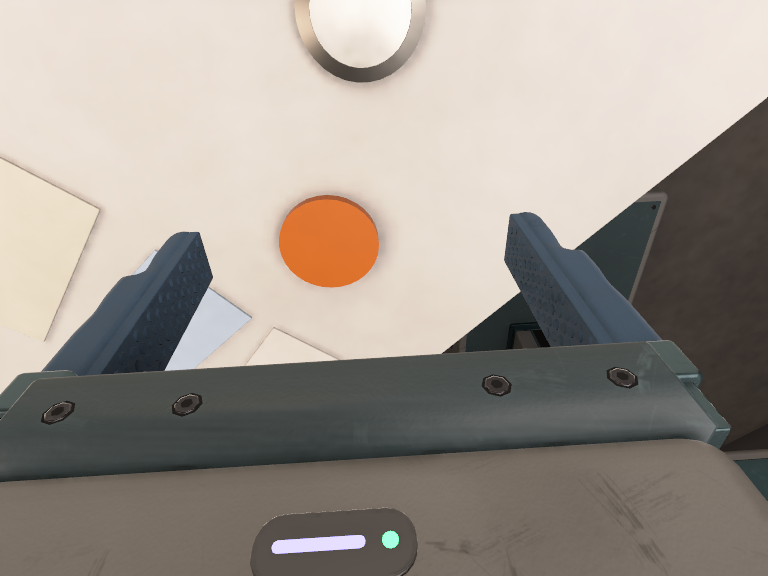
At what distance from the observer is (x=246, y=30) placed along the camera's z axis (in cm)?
30.9

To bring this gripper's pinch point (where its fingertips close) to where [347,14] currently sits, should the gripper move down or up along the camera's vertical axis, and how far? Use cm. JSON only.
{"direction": "up", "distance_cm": 17.3}

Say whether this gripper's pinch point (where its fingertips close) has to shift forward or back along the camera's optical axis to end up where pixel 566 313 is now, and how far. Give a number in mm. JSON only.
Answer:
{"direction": "back", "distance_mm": 49}

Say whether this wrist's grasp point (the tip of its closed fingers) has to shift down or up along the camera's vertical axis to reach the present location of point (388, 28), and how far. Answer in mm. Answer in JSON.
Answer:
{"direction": "up", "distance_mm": 167}

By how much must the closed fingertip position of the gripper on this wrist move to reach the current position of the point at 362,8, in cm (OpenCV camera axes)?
(-0.5, -17.6, 13.7)

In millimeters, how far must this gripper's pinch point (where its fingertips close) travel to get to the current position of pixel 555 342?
77

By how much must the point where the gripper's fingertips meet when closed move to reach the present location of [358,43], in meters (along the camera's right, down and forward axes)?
(-0.008, -0.158, 0.149)

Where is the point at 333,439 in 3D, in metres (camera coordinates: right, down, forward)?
(-0.007, 0.022, 0.064)

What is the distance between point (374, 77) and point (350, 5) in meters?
0.047

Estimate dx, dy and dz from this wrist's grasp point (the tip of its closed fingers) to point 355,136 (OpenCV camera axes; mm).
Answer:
(-13, -107, 190)

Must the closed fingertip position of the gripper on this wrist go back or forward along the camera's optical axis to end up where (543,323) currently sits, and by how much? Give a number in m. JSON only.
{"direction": "back", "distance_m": 0.031}

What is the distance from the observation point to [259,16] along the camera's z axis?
30.5cm

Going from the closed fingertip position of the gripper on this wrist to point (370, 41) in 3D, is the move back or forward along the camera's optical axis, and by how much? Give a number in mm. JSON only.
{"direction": "forward", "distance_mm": 148}

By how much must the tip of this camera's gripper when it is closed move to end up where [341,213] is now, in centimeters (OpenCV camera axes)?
(-2.7, -4.9, 21.6)

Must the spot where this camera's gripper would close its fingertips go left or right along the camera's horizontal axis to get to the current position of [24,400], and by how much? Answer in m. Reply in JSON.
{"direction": "left", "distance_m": 0.050}

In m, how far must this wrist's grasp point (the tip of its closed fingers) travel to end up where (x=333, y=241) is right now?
0.235

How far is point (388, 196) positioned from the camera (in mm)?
383

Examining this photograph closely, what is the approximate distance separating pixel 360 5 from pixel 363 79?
0.151ft

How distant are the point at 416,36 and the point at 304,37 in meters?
0.079

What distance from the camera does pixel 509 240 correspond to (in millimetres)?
158
